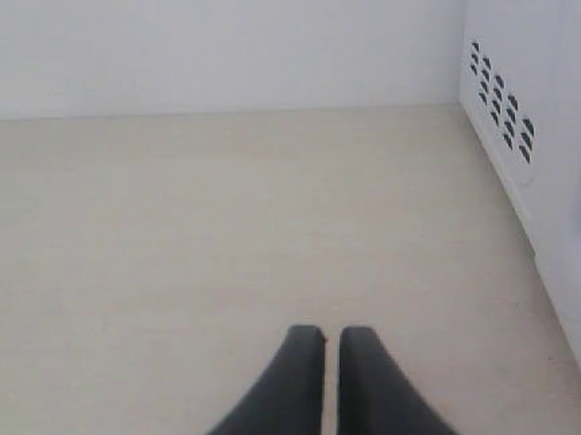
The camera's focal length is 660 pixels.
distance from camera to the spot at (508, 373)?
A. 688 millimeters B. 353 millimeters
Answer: B.
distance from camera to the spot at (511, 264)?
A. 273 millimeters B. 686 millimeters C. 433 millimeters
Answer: C.
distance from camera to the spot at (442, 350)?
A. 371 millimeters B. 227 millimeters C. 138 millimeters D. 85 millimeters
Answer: A.
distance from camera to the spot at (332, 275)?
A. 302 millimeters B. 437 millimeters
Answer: B.
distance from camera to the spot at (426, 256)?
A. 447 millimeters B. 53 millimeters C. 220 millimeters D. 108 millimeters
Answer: A.
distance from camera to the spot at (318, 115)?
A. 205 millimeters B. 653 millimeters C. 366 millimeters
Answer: B.
